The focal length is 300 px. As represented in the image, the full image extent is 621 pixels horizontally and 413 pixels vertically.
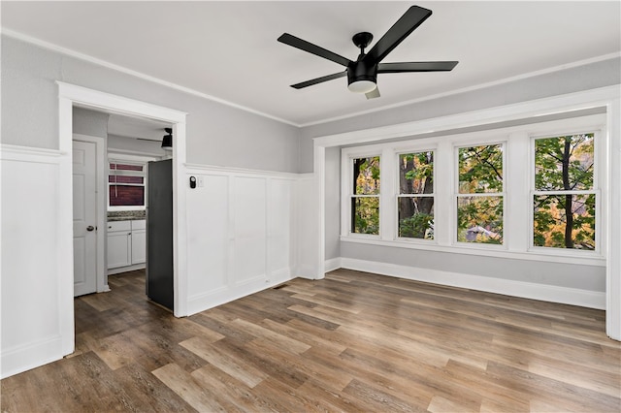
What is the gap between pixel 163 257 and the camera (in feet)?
13.0

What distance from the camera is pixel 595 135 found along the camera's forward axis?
400 cm

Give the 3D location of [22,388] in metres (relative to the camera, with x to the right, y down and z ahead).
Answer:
(-2.14, 1.36, 2.27)

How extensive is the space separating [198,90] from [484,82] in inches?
136

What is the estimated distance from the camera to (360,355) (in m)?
2.73

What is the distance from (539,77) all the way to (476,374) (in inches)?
123

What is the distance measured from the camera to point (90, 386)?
90.3 inches

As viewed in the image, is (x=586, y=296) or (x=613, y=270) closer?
(x=613, y=270)

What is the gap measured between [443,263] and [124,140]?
21.4 feet

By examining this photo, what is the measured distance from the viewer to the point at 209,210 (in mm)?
3957

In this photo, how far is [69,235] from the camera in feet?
9.11

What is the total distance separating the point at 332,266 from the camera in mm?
5992

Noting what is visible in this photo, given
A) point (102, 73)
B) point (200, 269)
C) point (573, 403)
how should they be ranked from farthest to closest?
1. point (200, 269)
2. point (102, 73)
3. point (573, 403)

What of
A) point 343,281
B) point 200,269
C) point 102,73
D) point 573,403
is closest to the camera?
point 573,403

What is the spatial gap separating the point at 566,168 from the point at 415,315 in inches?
117

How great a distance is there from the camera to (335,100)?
13.7ft

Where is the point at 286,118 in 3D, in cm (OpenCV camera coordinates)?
(-39, -146, 505)

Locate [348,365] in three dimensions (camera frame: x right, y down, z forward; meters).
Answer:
(0.32, 1.34, 2.57)

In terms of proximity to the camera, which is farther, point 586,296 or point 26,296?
point 586,296

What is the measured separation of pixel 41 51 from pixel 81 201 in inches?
96.6

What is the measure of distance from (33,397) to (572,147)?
6.29m

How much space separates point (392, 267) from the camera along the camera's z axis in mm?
5551
